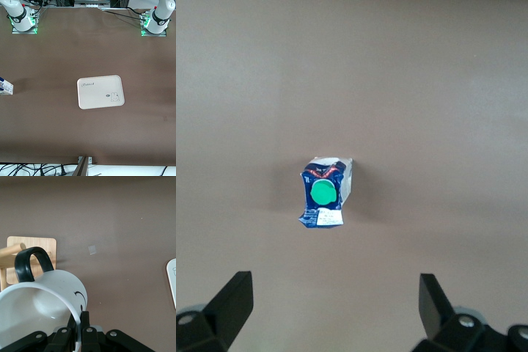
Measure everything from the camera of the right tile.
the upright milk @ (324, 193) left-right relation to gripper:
Left
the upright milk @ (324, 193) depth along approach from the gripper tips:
21.7 centimetres
